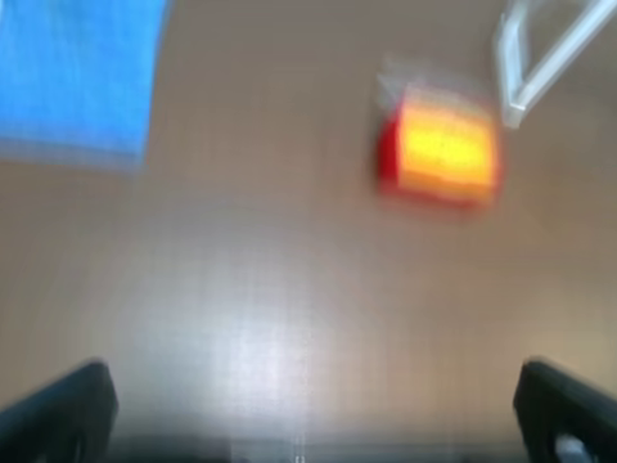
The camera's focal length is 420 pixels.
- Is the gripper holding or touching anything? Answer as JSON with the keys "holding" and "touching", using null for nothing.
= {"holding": null, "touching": null}
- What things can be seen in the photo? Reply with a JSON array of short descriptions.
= ["flat blue object", "red and yellow block-like object", "white angled frame-like object", "brown surface", "two dark gripper fingers"]
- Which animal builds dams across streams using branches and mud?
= The beaver
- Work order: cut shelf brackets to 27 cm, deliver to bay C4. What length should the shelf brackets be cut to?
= The shelf brackets should be cut to 27 cm.
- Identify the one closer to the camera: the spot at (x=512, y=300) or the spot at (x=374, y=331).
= spot at (x=374, y=331)
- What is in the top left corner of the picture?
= A flat blue object, perhaps a cloth
